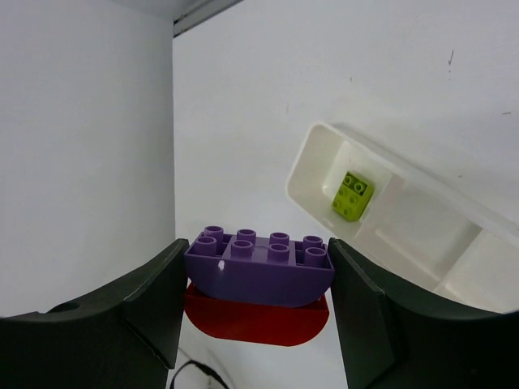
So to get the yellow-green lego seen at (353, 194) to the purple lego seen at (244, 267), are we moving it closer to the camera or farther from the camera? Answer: closer
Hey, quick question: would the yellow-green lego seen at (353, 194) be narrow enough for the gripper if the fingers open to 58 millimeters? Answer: Yes
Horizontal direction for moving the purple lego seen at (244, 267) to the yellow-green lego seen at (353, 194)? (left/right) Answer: right
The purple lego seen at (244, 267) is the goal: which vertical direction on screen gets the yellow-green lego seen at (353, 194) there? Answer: down
